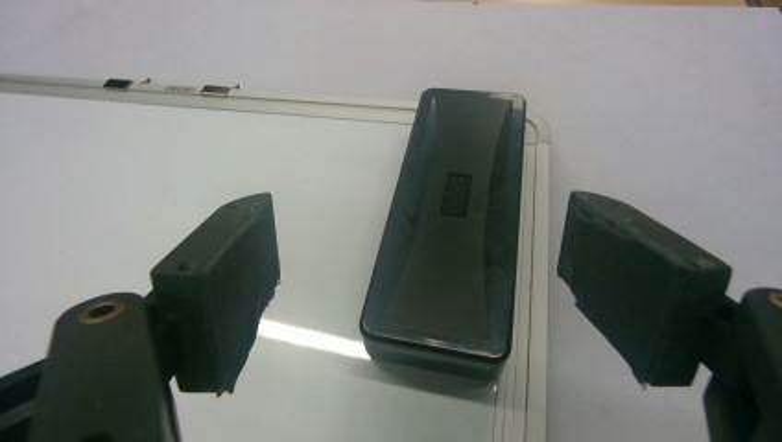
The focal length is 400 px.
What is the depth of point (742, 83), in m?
0.231
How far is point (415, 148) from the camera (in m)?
0.175
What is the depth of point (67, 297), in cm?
18.6
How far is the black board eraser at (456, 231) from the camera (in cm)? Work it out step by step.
Physical size ≈ 4.9 cm
Edge pixels: (387, 226), (517, 237)
Size in the image = sqrt((517 - 387)^2 + (237 - 226)^2) = 130 px
Depth = focal length * physical size / size in the image = 400 * 4.9 / 130 = 15.1 cm
